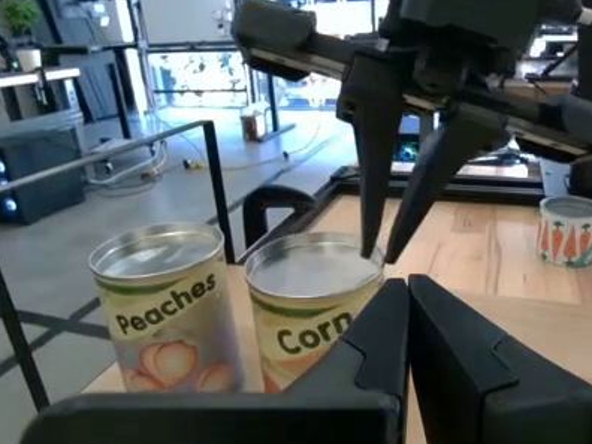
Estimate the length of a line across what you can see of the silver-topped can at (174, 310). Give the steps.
Actual span ≈ 5.9 cm
Edges: (108, 320), (228, 303)
Apparent span = √((228 - 108)² + (320 - 303)²) = 121 px
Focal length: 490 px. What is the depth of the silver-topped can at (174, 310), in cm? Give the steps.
Distance from the camera = focal length · actual span / apparent span = 490 · 5.9 / 121 = 23.9 cm
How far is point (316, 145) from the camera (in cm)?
379.0
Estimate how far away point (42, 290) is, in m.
2.170
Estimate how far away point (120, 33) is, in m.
4.326
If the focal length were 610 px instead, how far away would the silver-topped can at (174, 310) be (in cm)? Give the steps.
Distance from the camera = focal length · actual span / apparent span = 610 · 5.9 / 121 = 29.7 cm
